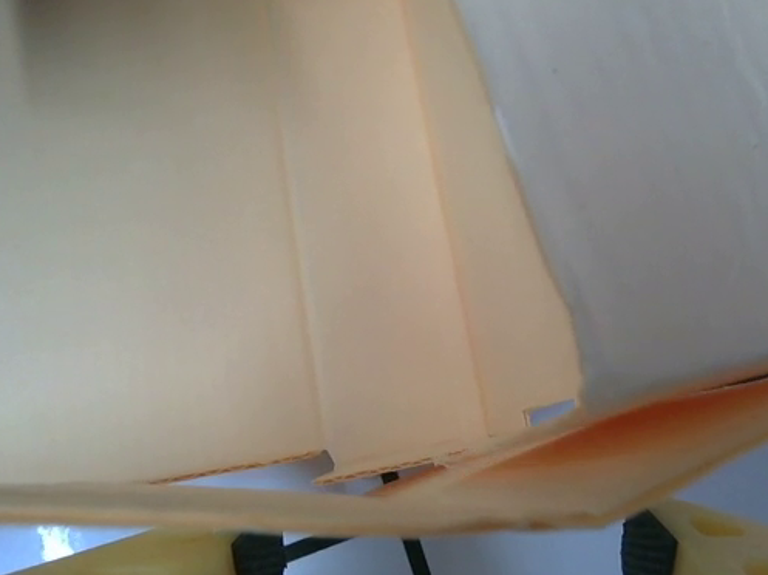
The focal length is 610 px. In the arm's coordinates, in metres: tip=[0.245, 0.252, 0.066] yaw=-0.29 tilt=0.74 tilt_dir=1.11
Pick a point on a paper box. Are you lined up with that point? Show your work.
Paper box: pixel (367, 198)
Where the gripper would land if lowered vertically: (416, 513)
Error right in the picture ≈ -0.013 m
Error up in the picture ≈ 0.080 m
Picture right, in the arm's axes = (cos(yaw), sin(yaw)) = (cos(-0.29), sin(-0.29)) = (0.958, -0.286)
Picture up, in the arm's axes = (-sin(yaw), cos(yaw)) = (0.286, 0.958)
Move = error right × picture right + error up × picture up = -0.013 × (0.958, -0.286) + 0.080 × (0.286, 0.958) = (0.010, 0.080) m
Target = tip + move = (0.245, 0.252) + (0.010, 0.080) = (0.255, 0.332) m
Distance to move = √(0.010² + 0.080²) = 0.081 m
Lined up (within 0.02 m)? 0.081 ≥ 0.02, so no
